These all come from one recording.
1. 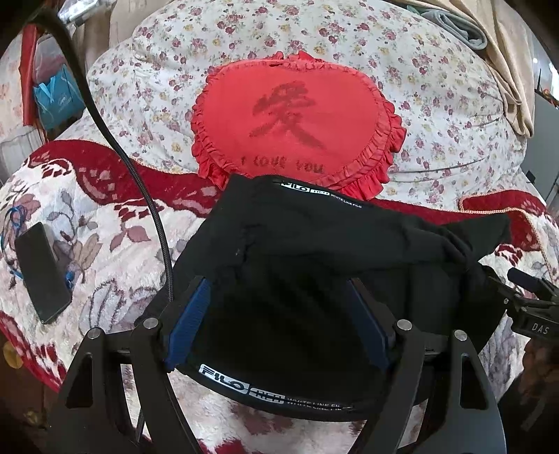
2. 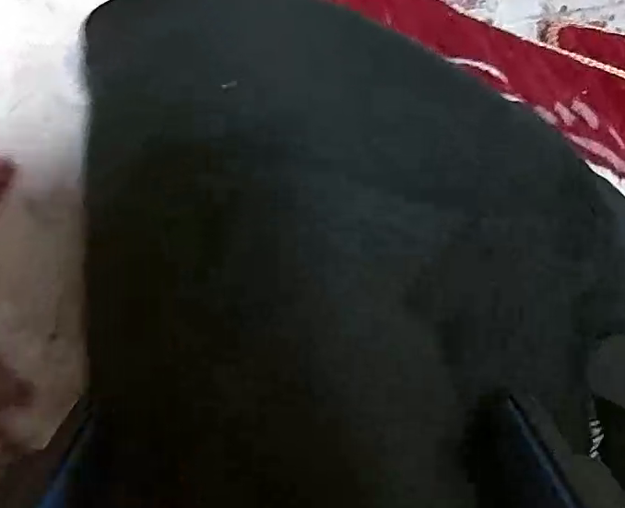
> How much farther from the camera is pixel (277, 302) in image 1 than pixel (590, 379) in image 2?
5 cm
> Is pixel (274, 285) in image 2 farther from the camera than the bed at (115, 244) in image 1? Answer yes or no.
No
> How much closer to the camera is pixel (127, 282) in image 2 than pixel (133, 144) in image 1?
31 cm
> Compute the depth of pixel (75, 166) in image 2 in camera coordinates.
14 cm
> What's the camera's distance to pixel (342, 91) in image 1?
32 cm
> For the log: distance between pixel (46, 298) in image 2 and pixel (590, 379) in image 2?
14 cm
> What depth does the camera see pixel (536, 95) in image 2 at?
34 cm
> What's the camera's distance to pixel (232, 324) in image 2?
11 cm
